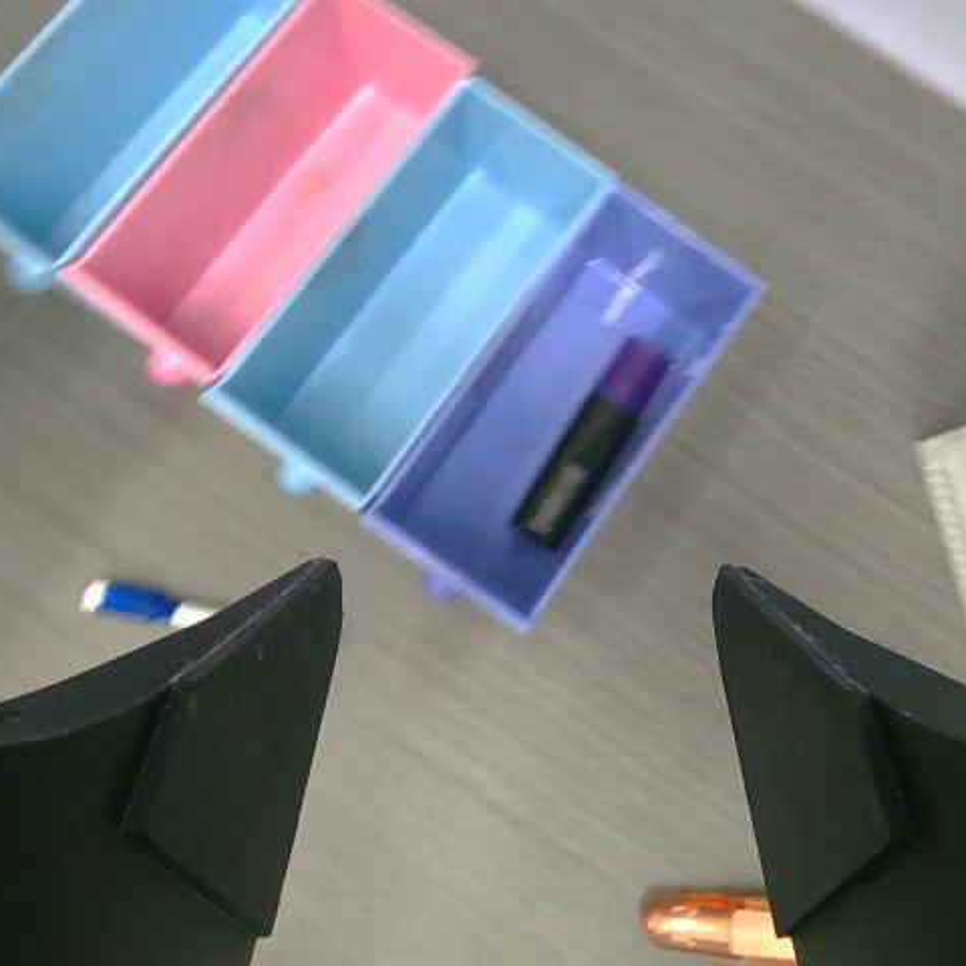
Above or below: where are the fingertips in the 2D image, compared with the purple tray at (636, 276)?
Below.
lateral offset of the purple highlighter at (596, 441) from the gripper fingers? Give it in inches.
Right: 1.1 inches.
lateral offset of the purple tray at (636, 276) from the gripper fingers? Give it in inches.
Right: 1.9 inches.
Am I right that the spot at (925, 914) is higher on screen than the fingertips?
No.
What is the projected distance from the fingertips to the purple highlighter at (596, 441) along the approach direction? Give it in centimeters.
16.0 centimeters.
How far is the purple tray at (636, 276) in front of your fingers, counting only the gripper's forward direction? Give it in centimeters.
22.9 centimeters.
